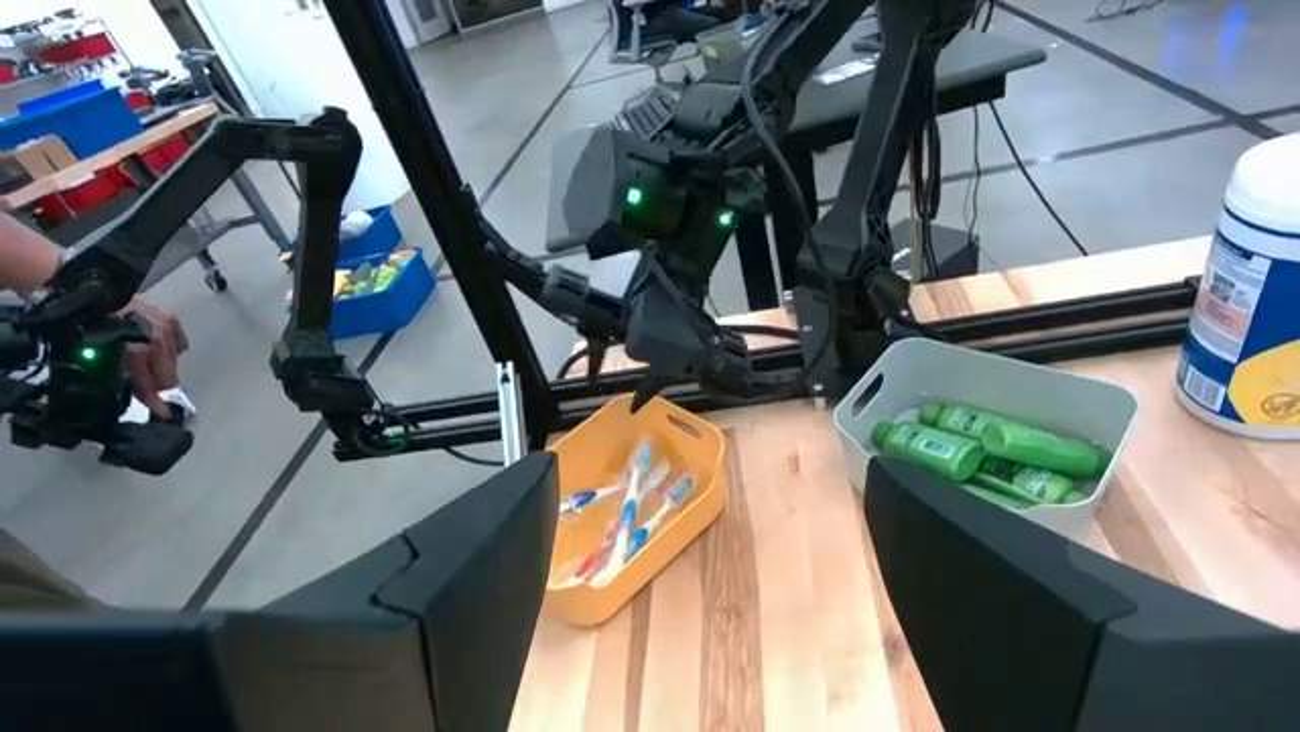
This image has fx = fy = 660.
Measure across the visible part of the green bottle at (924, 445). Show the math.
True size ~ 9.6 cm
Edge pixels: (875, 429), (977, 464)
Size in the image = sqrt((977 - 875)**2 + (464 - 429)**2) = 108 px
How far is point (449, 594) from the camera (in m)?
0.06
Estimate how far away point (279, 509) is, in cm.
227.0
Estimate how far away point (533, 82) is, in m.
4.88
